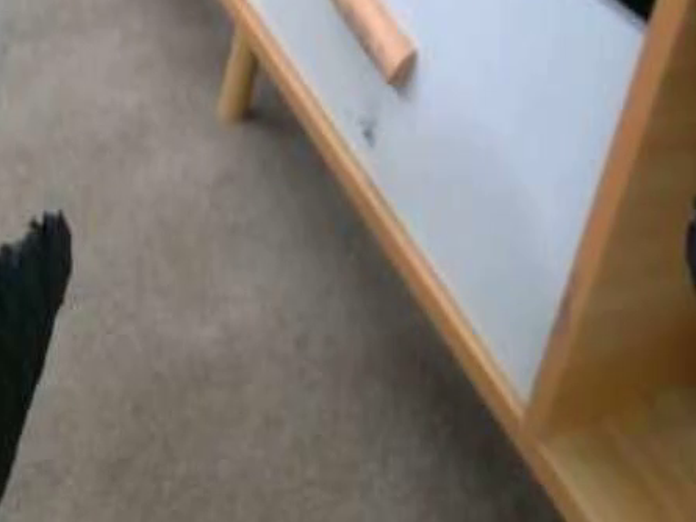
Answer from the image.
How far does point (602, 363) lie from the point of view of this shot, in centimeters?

Around 45.0 cm

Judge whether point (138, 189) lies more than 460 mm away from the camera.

Yep

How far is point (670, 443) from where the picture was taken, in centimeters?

Around 47.7 cm

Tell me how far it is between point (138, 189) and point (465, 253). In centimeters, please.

Around 44.3 cm

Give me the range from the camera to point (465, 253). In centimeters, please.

Around 50.5 cm

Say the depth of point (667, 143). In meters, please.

Around 0.377 m

